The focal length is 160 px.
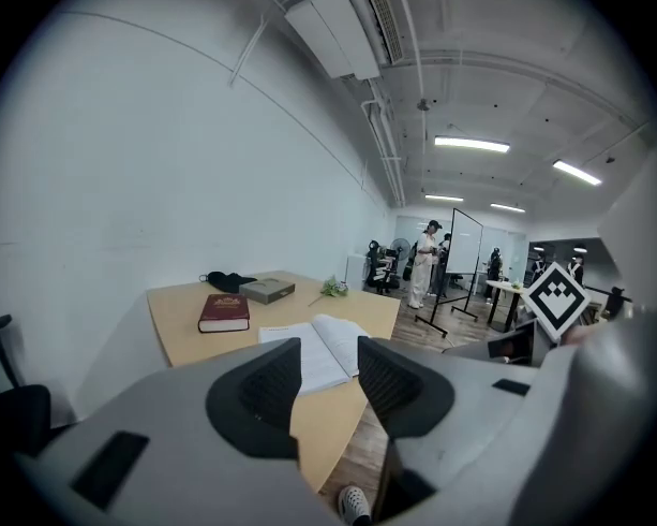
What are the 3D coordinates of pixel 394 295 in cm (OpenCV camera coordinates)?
(154.2, 76.2, 357.9)

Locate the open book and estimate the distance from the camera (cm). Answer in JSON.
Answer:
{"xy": [319, 350], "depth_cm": 41.2}

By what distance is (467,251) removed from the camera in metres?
2.11

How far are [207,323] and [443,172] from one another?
623.5 cm

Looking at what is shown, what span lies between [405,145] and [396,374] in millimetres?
4894

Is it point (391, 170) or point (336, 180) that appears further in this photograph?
point (391, 170)

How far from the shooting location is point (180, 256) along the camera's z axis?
68.9 centimetres

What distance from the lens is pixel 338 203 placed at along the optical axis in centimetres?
217.2

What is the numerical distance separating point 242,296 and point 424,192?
243.08 inches

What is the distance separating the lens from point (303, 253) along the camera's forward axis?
1.70 metres

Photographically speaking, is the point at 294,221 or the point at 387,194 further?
the point at 387,194

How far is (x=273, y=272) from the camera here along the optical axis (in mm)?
1324

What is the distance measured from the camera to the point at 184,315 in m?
0.46

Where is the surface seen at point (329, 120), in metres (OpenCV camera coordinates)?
(0.021, -1.751, 1.608)

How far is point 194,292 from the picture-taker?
2.147 feet

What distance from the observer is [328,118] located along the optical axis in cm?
158.9

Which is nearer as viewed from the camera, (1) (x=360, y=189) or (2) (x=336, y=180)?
(2) (x=336, y=180)

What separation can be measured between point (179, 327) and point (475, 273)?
3.69 m
